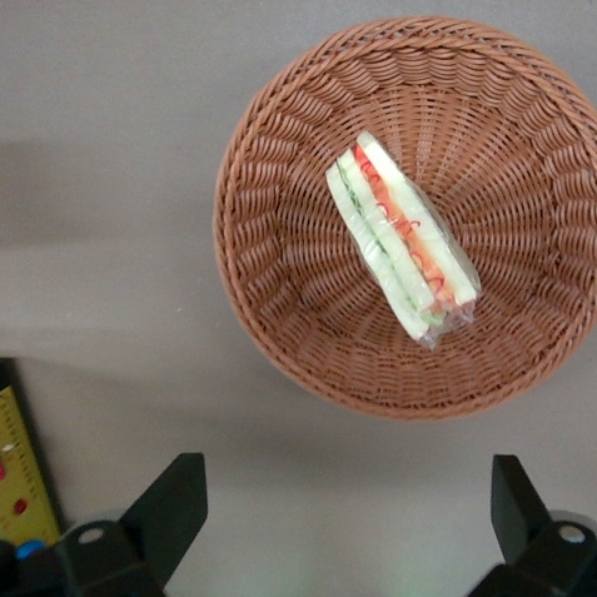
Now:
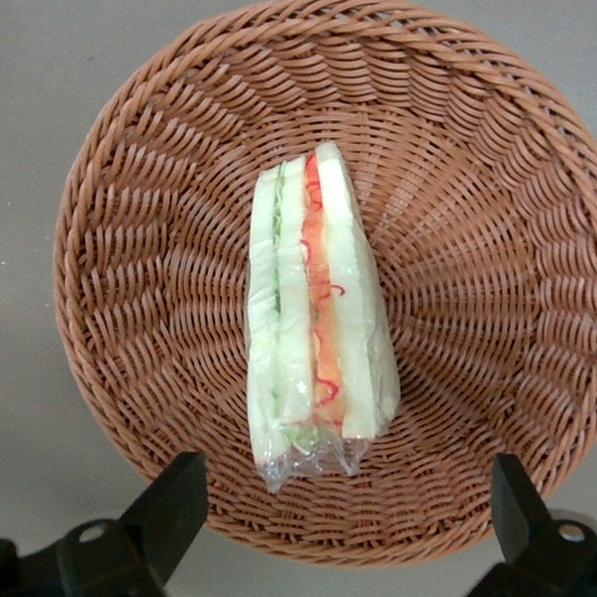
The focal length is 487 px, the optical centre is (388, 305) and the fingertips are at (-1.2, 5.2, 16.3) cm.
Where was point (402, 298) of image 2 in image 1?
[452, 214]
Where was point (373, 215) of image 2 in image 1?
[411, 167]
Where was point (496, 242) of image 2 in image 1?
[500, 147]
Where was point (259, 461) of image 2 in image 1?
[416, 338]
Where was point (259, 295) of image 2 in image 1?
[369, 248]
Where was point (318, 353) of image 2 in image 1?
[421, 265]
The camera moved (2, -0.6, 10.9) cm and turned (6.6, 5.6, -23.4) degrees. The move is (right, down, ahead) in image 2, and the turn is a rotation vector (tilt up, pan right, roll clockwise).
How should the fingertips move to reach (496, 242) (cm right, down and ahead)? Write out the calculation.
In image 1: (500, 147)
Lens distortion: small, but the shift is too small to rely on once the turn is undone
Estimated depth ≈ 26.7 cm
Right of the camera = (x - centre x) · depth / focal length = (496 - 388) · 26.7 / 487 = 5.9 cm
Down from the camera = (y - centre y) · depth / focal length = (242 - 305) · 26.7 / 487 = -3.5 cm
From the fingertips = (right, down, depth) - fingertips = (5.9, -3.5, 26.7) - (-1.2, 5.2, 16.3) = (7.1, -8.7, 10.4) cm
Between the fingers? no
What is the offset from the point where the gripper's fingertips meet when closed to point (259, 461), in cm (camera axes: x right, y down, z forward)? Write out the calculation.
In image 1: (416, 338)
Lens distortion: small
With the camera's turn undone = (416, 338) rotated by (-6.6, -5.6, 23.4) degrees = (343, 392)
Parallax in x = 343 - 259 = 84 px
Pixels from centre = 343 - 388 = -45 px
Depth = (focal length · move right - pixels from centre · move ahead) / parallax = (487 · 2 - (-45) · 10.9) / 84 = (974 - (-490.5)) / 84 = 1464.5 / 84 = 17.4 cm
Right of the camera = (x - centre x) · depth / focal length = (259 - 388) · 17.4 / 487 = -4.6 cm
Down from the camera = (y - centre y) · depth / focal length = (461 - 305) · 17.4 / 487 = 5.6 cm
From the fingertips = (right, down, depth) - fingertips = (-4.6, 5.6, 17.4) - (-1.2, 5.2, 16.3) = (-3.4, 0.4, 1.1) cm
Between the fingers? maybe
